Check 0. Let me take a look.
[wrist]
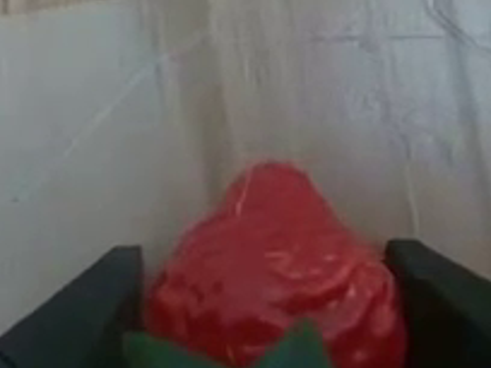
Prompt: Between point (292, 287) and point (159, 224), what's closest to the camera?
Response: Point (292, 287)

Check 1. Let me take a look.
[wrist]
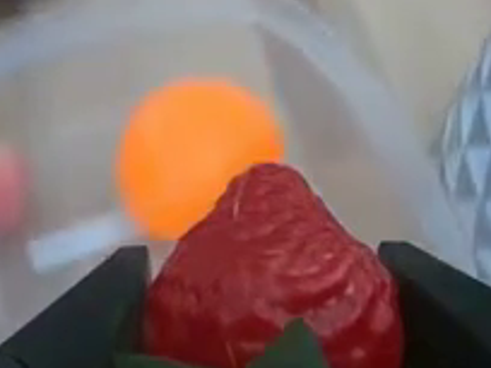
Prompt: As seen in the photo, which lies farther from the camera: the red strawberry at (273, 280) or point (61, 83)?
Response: Point (61, 83)

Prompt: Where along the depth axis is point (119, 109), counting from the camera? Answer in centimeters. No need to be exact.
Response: About 30 cm

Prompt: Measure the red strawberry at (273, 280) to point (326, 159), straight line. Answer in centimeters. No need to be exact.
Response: About 21 cm

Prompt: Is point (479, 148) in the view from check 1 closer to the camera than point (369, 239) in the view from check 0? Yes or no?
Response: No

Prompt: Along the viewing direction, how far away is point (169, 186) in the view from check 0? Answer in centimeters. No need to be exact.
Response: About 11 cm

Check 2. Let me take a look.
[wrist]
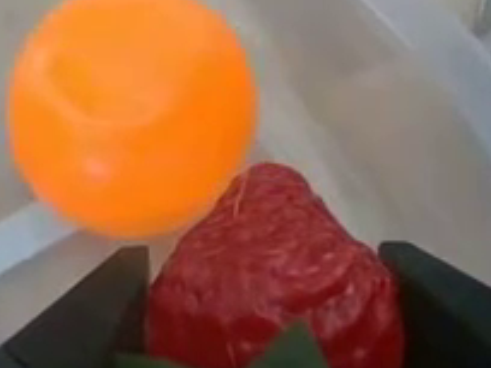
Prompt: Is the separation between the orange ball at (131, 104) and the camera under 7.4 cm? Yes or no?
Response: No

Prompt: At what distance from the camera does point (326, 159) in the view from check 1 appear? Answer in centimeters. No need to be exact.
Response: About 29 cm

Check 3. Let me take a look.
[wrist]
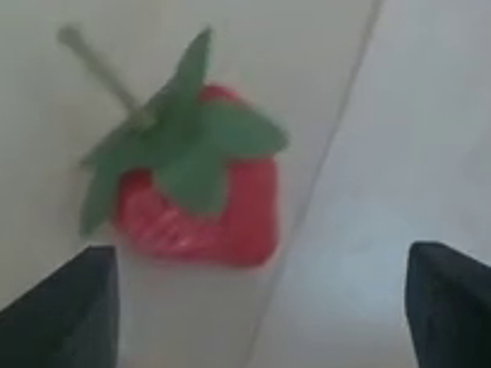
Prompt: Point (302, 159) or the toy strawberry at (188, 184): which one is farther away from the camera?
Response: Point (302, 159)

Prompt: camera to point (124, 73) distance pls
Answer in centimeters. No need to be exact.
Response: About 16 cm

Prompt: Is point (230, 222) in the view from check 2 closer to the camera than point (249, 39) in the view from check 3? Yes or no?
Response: Yes

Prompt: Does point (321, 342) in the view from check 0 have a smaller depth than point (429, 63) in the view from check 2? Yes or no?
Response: Yes

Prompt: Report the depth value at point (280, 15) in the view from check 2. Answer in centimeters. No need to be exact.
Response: About 21 cm

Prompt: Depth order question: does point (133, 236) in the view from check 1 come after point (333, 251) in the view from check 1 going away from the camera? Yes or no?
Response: Yes

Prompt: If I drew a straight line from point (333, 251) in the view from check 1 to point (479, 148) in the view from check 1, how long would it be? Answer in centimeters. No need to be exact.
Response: About 15 cm

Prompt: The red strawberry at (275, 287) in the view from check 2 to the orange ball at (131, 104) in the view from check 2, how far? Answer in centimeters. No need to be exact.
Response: About 7 cm

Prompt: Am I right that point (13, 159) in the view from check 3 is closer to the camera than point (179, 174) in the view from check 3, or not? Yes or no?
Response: No

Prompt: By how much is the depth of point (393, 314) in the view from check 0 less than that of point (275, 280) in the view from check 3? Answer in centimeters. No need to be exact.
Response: 6 cm

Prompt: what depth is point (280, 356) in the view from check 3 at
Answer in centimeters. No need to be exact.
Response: About 15 cm

